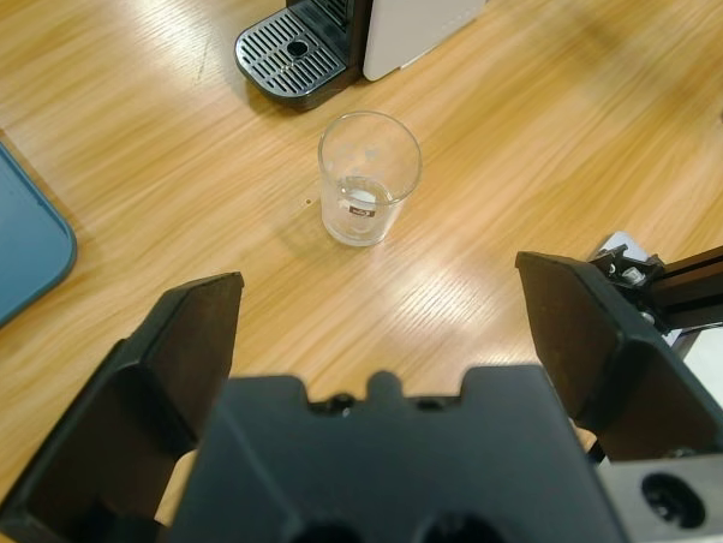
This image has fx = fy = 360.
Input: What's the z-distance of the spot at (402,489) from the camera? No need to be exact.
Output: roughly 4 cm
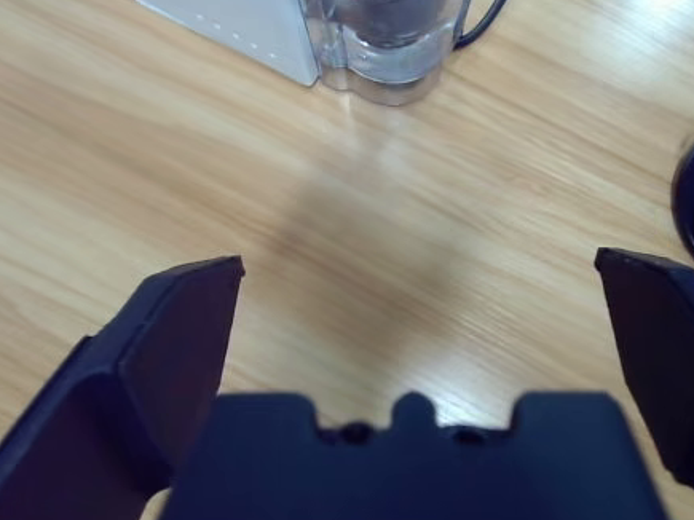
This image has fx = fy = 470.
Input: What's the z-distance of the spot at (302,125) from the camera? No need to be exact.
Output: roughly 30 cm
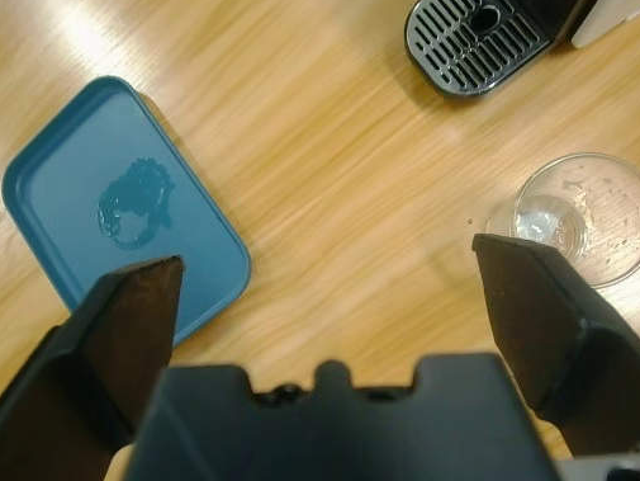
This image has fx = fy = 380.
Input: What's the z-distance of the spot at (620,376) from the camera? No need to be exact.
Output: roughly 7 cm
